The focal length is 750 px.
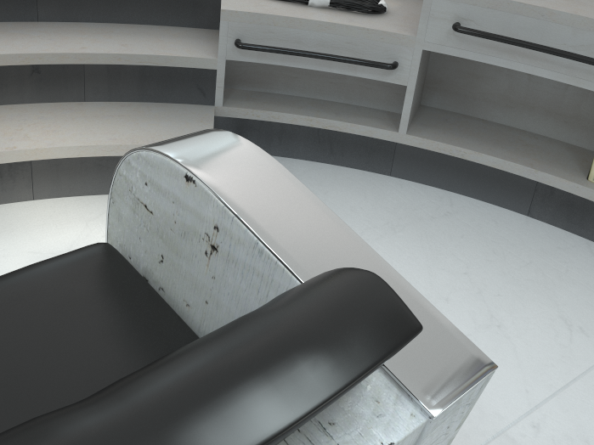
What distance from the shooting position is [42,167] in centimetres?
226

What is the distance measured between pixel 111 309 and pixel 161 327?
0.28 ft

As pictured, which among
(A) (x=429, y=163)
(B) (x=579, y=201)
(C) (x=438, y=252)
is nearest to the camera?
(C) (x=438, y=252)

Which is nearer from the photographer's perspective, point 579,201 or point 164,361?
point 164,361

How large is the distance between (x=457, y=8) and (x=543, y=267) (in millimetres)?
861

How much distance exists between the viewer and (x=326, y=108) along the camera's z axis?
2759 mm

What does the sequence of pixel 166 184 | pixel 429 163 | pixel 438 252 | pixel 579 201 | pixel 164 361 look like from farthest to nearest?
pixel 429 163 → pixel 579 201 → pixel 438 252 → pixel 166 184 → pixel 164 361

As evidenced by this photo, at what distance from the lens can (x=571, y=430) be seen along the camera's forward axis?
1698mm

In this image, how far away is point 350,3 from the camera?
2626mm

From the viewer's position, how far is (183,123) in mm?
2495

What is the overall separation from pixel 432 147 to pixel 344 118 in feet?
1.09

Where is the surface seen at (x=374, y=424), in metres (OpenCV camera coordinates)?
(0.09, 0.24, 0.91)

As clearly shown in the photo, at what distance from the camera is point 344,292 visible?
2.74 ft

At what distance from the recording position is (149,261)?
1.33 m

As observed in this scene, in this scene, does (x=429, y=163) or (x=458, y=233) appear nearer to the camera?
(x=458, y=233)

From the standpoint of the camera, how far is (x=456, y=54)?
2444mm

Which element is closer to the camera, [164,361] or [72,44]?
[164,361]

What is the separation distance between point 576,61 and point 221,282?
62.4 inches

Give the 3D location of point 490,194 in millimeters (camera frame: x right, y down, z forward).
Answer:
(673, -96, 2606)

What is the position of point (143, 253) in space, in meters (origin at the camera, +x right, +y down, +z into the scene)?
(-0.27, 0.05, 1.33)

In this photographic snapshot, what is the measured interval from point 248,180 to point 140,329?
0.29m

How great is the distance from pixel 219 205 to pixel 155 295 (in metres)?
0.24

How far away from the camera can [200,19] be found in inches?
112
